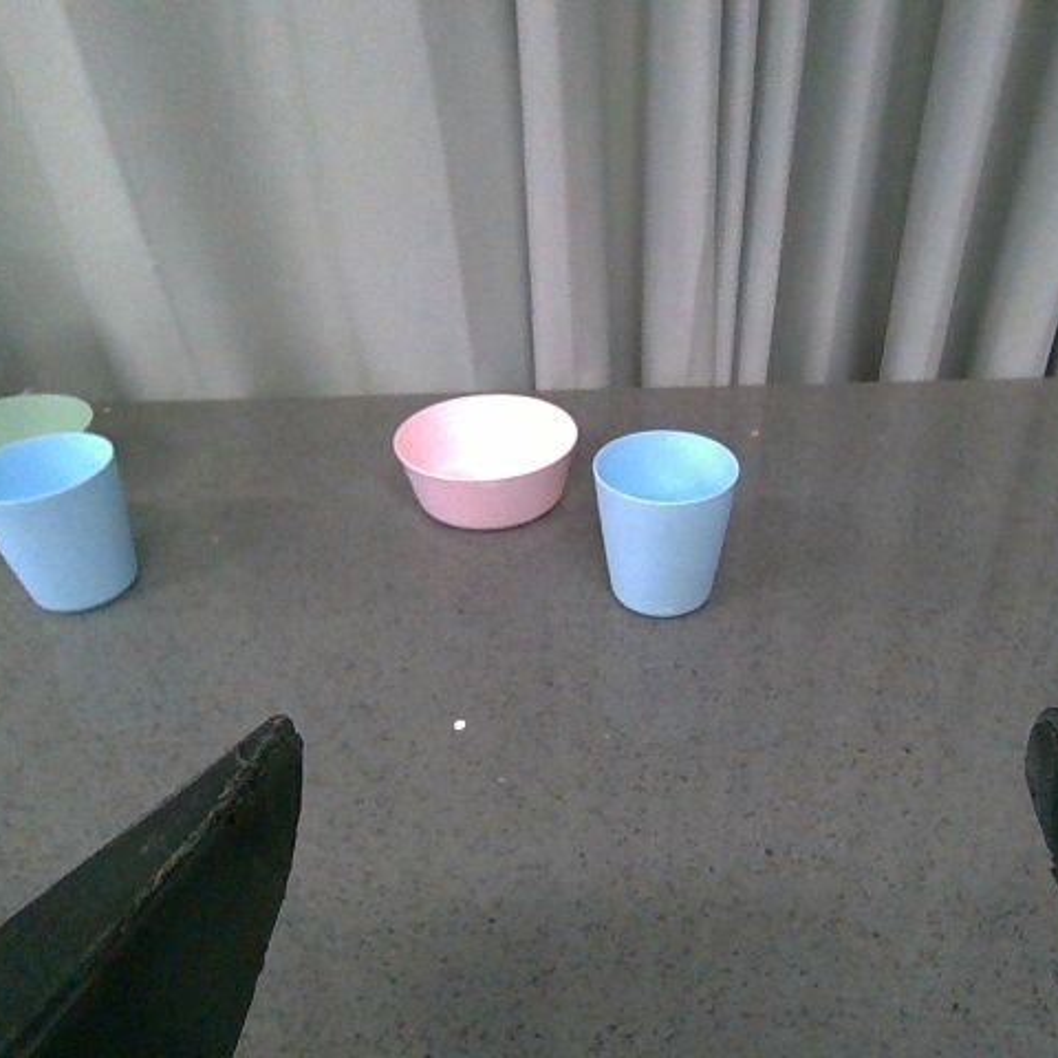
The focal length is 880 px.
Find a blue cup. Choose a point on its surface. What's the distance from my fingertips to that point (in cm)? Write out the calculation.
Where the fingertips would meet: pixel (658, 736), depth ≈ 10.0 cm
Blue cup: pixel (664, 483), depth ≈ 50.8 cm
Forward = object depth − fingertip depth = 50.8 − 10.0 = 40.8 cm
Right of the fingertips ≈ 3.6 cm
Down from the fingertips ≈ -5.5 cm
Distance = √(forward² + right² + down²) = √(40.8² + 3.6² + (-5.5)²) = 41.3 cm
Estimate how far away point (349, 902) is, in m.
0.344
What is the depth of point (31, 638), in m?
0.479
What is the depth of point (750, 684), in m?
0.444
